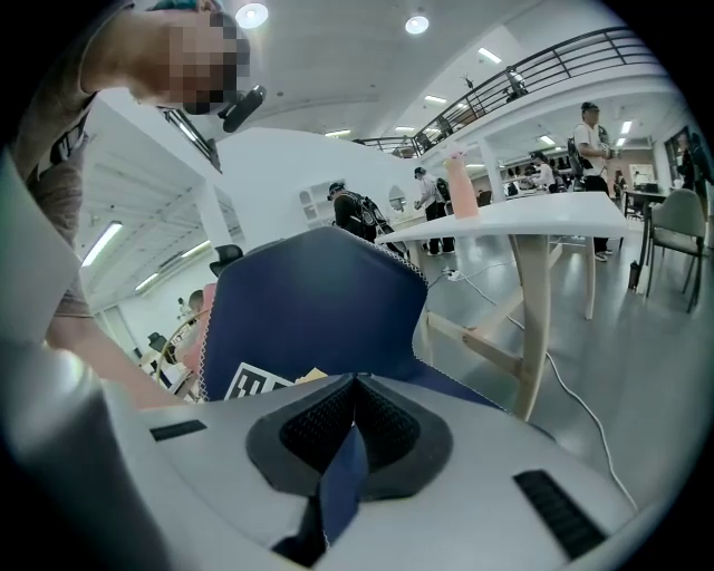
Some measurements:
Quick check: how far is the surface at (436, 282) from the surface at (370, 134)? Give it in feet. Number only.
24.8

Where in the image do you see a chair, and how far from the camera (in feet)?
(312, 308), 1.0 feet

